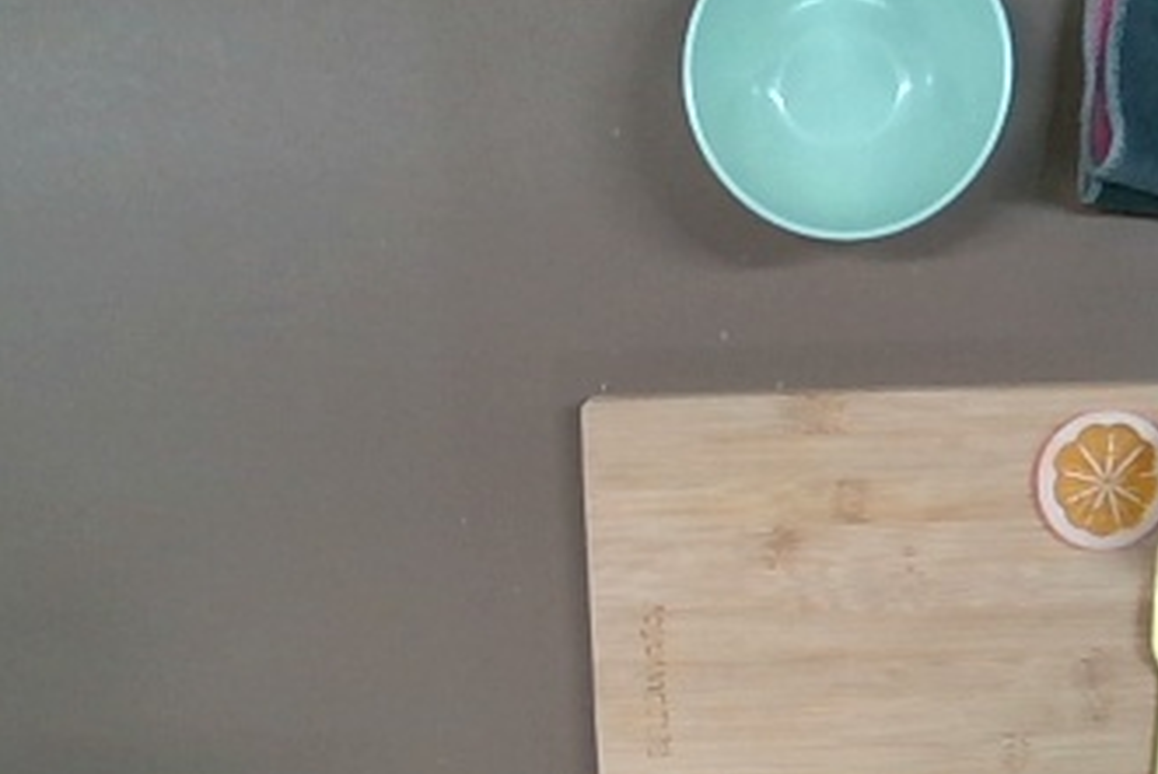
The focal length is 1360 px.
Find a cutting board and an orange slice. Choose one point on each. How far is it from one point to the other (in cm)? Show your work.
Cutting board: pixel (876, 698), depth ≈ 57.7 cm
Orange slice: pixel (1110, 464), depth ≈ 55.1 cm
Difference in the image plane ≈ 13.6 cm
Depth difference = 57.7 − 55.1 = 2.6 cm
Straight-line distance = √(difference in the image plane² + depth difference²) = √(13.6² + 2.6²) = 13.8 cm
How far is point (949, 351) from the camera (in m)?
0.562
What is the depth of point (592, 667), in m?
0.578
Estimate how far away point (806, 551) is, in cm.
56.5
